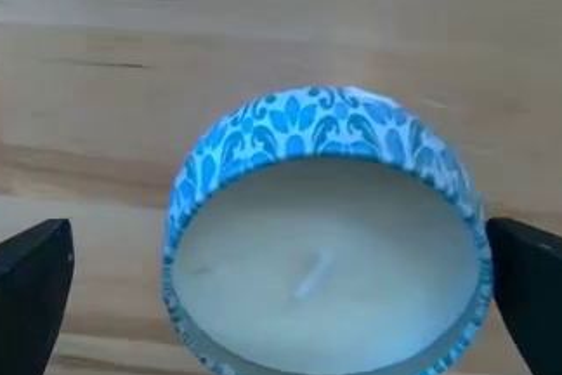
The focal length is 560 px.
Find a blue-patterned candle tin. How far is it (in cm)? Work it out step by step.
Position in the image: (323, 122)
Opposite edges: (163, 248), (488, 248)
Apparent size = 488 - 163 = 325 px
Physical size ~ 5.9 cm
Distance from the camera = focal length * physical size / apparent size = 560 * 5.9 / 325 = 10.2 cm
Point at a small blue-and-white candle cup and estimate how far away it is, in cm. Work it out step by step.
Position in the image: (326, 254)
Opposite edges: (163, 248), (488, 248)
Apparent size = 488 - 163 = 325 px
Physical size ~ 5.9 cm
Distance from the camera = focal length * physical size / apparent size = 560 * 5.9 / 325 = 10.2 cm
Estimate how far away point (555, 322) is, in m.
0.086
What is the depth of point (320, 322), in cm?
11.5
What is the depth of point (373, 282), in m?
0.111
